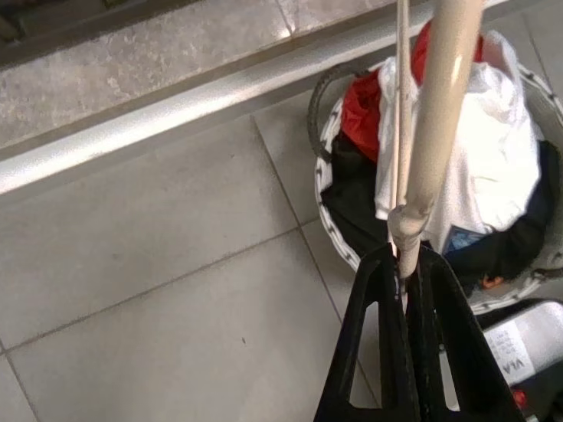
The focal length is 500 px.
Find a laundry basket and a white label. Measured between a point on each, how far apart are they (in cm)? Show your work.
Laundry basket: pixel (552, 265), depth ≈ 69.0 cm
White label: pixel (505, 341), depth ≈ 78.2 cm
Gap across the image ≈ 12.3 cm
Depth gap = 78.2 - 69.0 = 9.2 cm
Total distance = √(gap across the image² + depth gap²) = √(12.3² + 9.2²) = 15.4 cm
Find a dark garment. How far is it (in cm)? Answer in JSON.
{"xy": [348, 196], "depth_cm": 66.5}
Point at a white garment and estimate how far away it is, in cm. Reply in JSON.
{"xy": [495, 171], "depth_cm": 54.4}
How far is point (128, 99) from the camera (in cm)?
68.4
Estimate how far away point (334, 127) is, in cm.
67.2
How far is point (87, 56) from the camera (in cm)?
67.1
